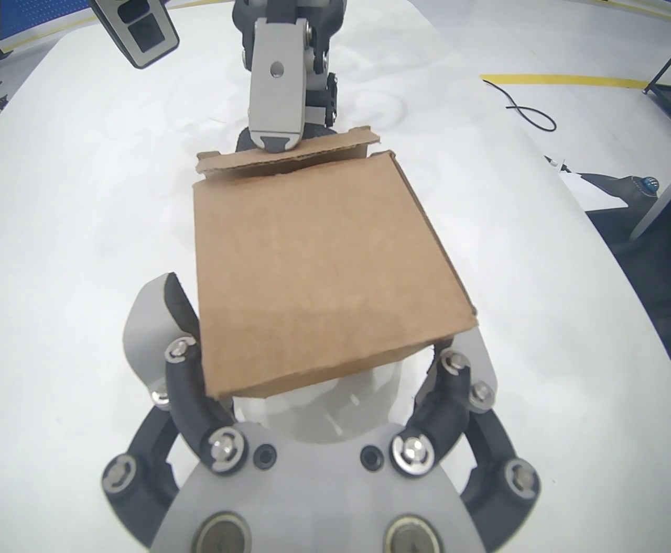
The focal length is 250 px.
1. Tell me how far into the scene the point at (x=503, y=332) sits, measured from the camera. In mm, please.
152mm.
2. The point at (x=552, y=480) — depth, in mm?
117mm.
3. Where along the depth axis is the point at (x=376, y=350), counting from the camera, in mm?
70mm.
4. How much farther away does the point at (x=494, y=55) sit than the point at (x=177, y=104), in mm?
1155mm.
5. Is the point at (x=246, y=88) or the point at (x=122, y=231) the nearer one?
The point at (x=122, y=231).
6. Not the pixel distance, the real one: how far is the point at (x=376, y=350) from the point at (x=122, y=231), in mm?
210mm.
